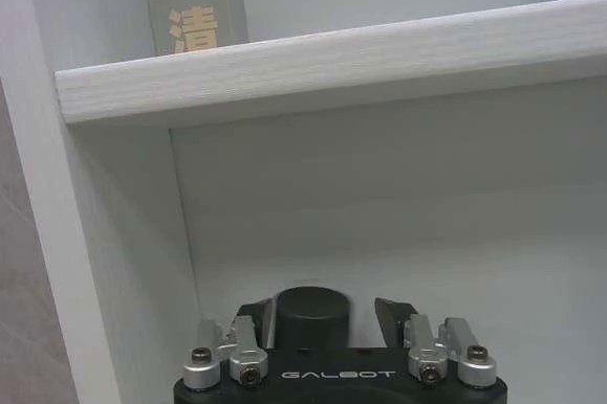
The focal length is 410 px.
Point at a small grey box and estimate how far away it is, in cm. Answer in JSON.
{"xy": [195, 2], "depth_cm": 16.5}
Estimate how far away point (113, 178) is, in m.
0.166
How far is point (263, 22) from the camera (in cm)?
21.4
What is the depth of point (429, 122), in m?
0.221
